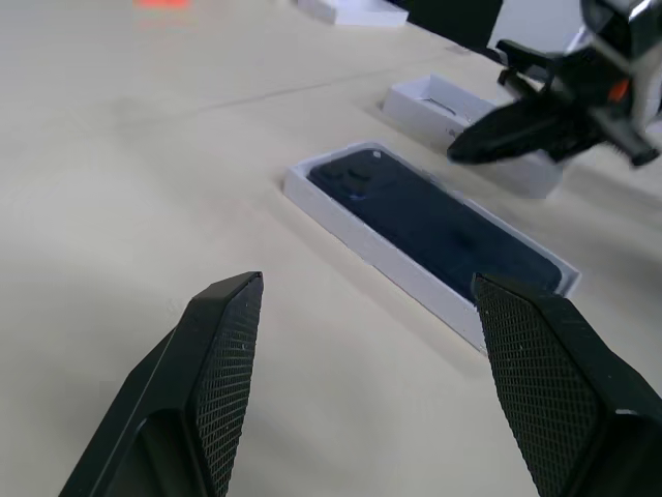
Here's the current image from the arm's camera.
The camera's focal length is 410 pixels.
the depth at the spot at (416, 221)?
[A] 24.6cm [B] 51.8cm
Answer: [A]
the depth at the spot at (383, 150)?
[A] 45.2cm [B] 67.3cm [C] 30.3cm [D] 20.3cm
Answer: [C]
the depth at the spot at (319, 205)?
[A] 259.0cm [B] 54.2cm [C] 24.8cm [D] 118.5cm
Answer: [C]
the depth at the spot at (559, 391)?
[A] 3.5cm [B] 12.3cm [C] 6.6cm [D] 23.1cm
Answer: [C]
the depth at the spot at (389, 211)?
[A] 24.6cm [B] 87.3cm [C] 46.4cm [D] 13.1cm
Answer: [A]
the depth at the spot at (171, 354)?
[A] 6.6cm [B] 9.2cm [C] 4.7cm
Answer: [A]
